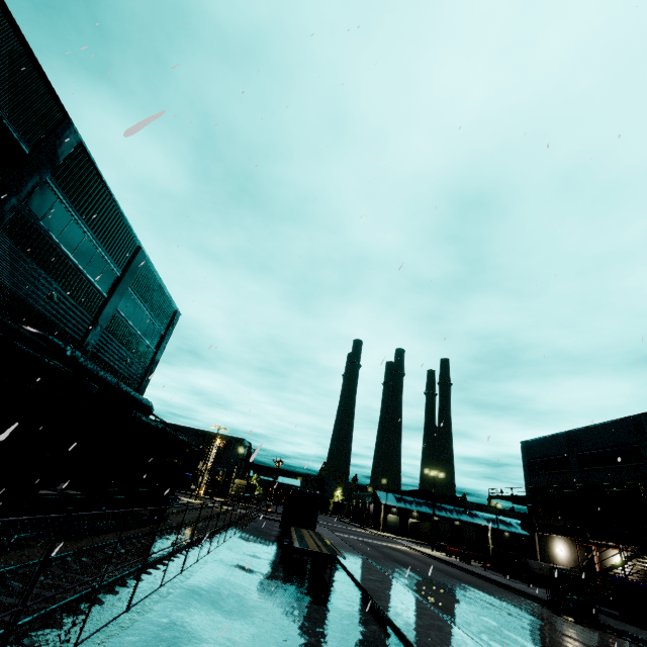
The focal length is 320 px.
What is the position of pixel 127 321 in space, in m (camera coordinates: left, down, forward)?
(12.95, -0.10, 21.42)

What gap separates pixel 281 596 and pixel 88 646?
8.16 meters

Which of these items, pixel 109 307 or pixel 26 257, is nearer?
pixel 26 257

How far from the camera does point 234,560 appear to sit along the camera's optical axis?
50.1 ft

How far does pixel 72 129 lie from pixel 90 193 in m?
2.87

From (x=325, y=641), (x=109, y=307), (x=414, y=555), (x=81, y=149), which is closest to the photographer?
(x=325, y=641)

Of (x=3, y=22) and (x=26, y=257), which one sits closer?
(x=3, y=22)

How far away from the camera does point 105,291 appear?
61.9 feet

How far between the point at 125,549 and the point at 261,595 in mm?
5428

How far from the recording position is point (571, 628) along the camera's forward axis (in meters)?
16.1

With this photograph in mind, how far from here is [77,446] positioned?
43.3ft

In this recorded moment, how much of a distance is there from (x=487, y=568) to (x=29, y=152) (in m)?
51.3

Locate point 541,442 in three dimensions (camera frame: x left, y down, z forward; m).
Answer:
(-27.11, 14.78, 40.25)

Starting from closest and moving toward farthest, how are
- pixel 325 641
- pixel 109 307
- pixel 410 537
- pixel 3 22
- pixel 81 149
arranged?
pixel 325 641, pixel 3 22, pixel 81 149, pixel 109 307, pixel 410 537

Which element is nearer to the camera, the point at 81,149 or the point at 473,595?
the point at 81,149

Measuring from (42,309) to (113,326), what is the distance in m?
5.34

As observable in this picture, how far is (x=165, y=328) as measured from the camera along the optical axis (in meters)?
26.8

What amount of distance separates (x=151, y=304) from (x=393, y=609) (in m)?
22.7

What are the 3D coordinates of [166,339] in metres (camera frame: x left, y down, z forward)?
(13.07, 1.30, 26.89)

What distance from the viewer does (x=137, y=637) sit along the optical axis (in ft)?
21.0

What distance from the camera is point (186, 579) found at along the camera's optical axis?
10578 millimetres

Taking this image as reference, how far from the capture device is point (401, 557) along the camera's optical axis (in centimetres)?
3175

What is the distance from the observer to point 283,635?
8.77m
